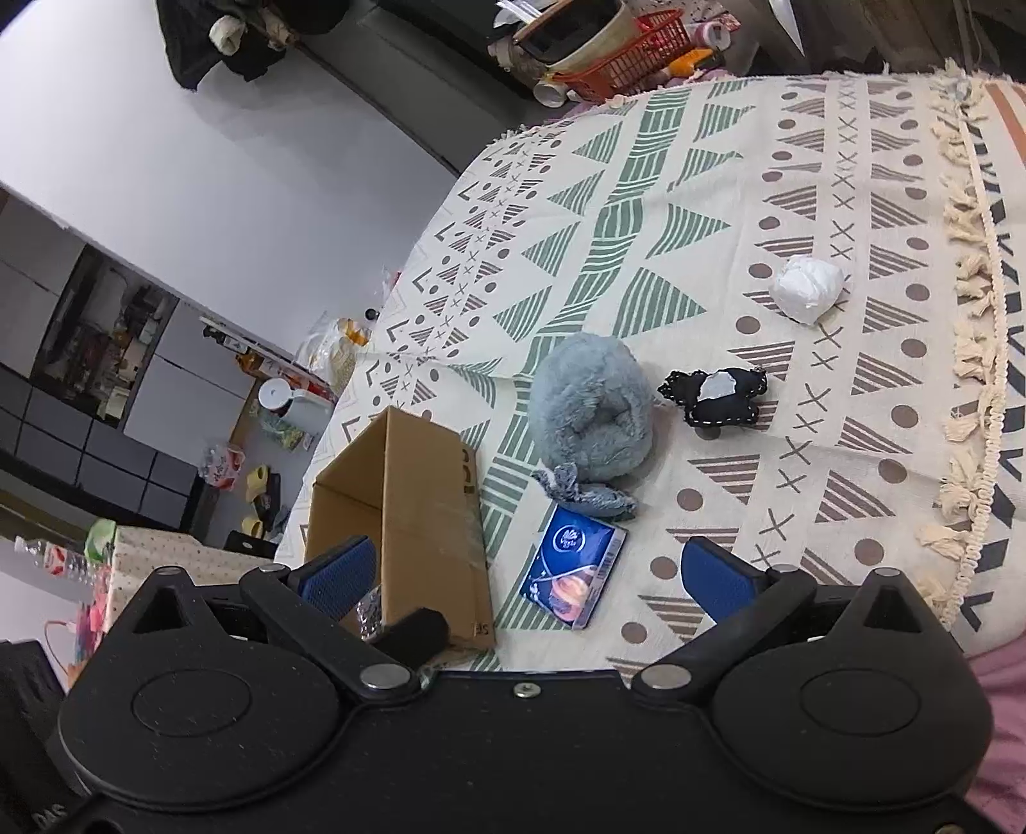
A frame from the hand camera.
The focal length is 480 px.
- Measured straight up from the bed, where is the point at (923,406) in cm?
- 0.0 cm
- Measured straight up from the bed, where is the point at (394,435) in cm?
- 8.6 cm
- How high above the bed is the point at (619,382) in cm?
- 6.5 cm
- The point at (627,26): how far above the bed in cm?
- 7.4 cm
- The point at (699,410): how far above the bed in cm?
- 2.8 cm
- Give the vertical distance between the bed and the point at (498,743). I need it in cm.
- 23.0 cm
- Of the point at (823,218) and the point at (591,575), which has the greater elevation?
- the point at (591,575)
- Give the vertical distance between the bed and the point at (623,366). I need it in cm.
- 6.5 cm
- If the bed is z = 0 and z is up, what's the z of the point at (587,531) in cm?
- 2.1 cm
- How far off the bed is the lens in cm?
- 27.2 cm
